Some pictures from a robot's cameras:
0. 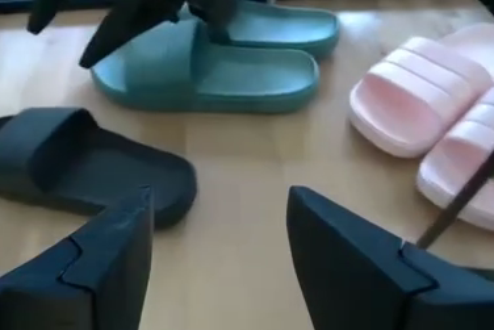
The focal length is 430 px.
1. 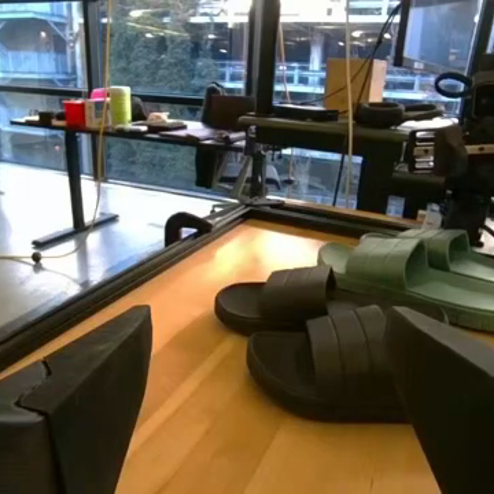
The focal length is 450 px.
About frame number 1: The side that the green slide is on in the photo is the right.
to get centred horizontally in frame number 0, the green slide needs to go right.
